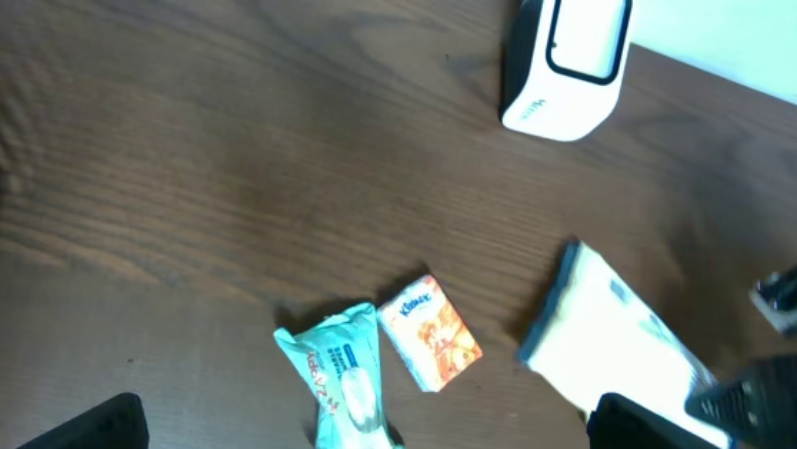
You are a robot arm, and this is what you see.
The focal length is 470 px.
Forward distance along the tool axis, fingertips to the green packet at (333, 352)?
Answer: 184 mm
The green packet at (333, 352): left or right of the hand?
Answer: Left
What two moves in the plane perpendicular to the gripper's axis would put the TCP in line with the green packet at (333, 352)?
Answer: Left by 20 mm; down by 124 mm
